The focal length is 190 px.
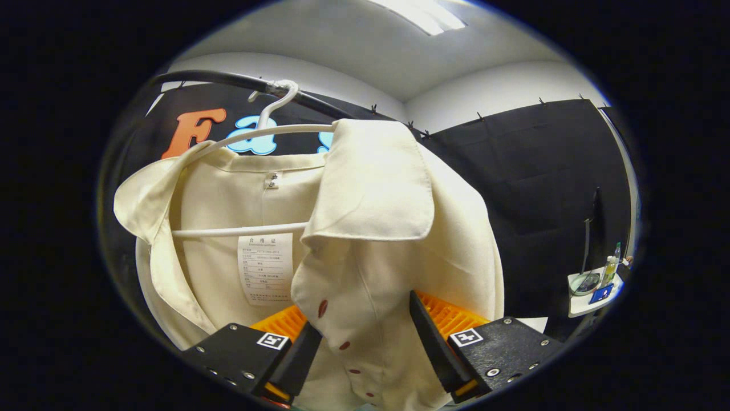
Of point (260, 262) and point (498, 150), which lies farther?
point (498, 150)

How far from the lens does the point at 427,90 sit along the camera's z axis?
1.852m

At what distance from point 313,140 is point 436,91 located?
1988 mm

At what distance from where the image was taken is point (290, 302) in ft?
0.422

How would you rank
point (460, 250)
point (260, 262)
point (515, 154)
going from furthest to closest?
point (515, 154), point (260, 262), point (460, 250)

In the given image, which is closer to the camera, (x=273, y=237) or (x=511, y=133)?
(x=273, y=237)

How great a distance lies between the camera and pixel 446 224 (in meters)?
0.108

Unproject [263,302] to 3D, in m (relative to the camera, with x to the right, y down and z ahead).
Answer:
(-0.091, 0.093, 0.124)

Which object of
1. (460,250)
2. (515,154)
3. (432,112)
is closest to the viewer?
(460,250)

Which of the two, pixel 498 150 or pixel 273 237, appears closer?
pixel 273 237

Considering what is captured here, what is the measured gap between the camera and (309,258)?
0.090m

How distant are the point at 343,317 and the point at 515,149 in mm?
1432

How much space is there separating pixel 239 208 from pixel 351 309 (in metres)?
0.134

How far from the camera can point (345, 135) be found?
0.396ft

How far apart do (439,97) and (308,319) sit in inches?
97.69

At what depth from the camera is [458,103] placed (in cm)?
152.5

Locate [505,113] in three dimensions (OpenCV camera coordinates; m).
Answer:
(1.091, -0.850, 0.920)

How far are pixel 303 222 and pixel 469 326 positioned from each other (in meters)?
0.142

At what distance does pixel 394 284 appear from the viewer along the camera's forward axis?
0.125 metres

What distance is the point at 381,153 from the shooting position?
0.104 meters

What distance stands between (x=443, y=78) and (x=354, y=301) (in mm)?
2635

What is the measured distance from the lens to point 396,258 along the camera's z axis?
0.130 m

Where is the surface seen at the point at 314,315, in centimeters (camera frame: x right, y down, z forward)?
(-3.0, 6.9, 8.6)
